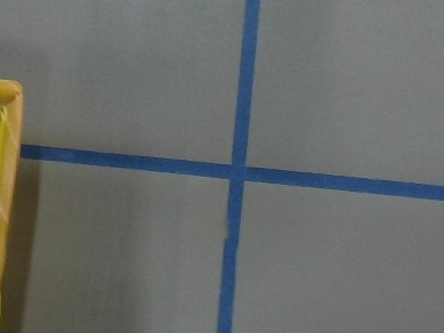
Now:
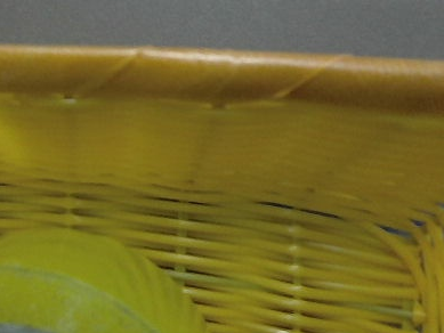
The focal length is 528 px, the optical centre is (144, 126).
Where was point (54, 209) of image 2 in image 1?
out of view
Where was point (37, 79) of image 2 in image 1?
out of view
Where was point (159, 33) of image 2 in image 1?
out of view
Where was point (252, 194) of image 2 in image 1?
out of view
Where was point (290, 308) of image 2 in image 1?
out of view
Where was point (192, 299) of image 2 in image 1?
out of view
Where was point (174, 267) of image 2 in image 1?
out of view
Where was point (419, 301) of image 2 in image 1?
out of view
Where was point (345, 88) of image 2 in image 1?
out of view
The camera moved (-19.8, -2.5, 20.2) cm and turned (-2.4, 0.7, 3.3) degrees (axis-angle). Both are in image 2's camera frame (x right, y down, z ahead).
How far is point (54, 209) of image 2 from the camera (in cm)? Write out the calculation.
Match in image 1: out of view, so can't triangulate
Depth: about 17.6 cm
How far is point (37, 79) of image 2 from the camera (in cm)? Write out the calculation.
Match in image 1: out of view, so can't triangulate
Depth: about 11.9 cm
